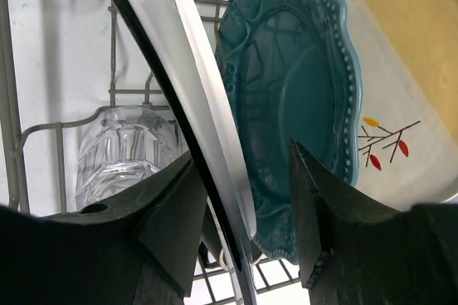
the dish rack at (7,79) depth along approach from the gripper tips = 95 millimeters.
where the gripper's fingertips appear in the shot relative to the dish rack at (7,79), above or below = Below.
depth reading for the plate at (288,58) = 223 millimeters.
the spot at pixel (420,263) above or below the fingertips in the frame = Below.
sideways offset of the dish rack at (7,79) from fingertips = 193 millimeters left.
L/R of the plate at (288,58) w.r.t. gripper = Right.
